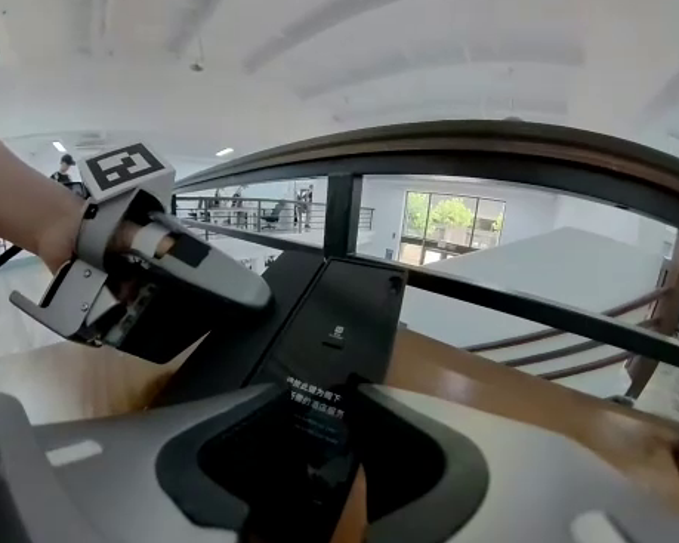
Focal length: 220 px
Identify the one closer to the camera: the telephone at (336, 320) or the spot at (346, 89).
the telephone at (336, 320)
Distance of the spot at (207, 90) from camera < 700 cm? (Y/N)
Y
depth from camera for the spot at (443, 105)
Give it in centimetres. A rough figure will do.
383 cm
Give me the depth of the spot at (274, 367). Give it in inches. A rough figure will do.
4 in
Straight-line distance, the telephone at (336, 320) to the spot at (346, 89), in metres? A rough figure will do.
5.30 m
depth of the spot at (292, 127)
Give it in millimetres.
4739 mm
